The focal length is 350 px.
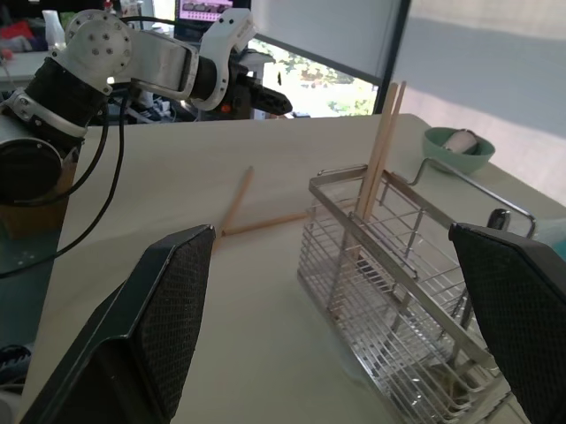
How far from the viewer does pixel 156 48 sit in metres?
0.337

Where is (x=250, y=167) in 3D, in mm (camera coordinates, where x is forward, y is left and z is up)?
(611, 50, 77)

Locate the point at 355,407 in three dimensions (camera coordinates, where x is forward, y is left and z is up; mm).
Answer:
(292, -64, -165)

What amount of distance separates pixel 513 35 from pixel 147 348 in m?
1.032

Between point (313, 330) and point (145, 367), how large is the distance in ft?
1.026

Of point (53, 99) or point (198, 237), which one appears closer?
point (198, 237)

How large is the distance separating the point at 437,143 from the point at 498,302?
736 mm

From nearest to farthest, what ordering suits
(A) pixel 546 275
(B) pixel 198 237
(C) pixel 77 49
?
(A) pixel 546 275, (B) pixel 198 237, (C) pixel 77 49

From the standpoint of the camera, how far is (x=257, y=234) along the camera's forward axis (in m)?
0.466

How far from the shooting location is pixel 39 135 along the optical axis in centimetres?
31.0

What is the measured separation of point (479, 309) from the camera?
8.7 centimetres

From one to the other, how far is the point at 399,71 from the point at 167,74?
37.27 inches

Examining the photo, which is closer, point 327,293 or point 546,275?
point 546,275

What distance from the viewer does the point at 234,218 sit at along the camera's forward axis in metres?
0.491

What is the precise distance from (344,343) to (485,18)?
90.4 centimetres

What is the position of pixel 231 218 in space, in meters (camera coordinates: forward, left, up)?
(0.486, 0.067, -0.010)

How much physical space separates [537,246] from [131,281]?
0.276 ft

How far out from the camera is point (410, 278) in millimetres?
219

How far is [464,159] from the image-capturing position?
0.646m

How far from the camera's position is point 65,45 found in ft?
1.030

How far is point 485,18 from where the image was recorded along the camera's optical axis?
853 millimetres

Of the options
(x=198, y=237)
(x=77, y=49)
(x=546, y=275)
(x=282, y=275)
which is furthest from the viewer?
(x=282, y=275)

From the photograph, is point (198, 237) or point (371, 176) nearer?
point (198, 237)
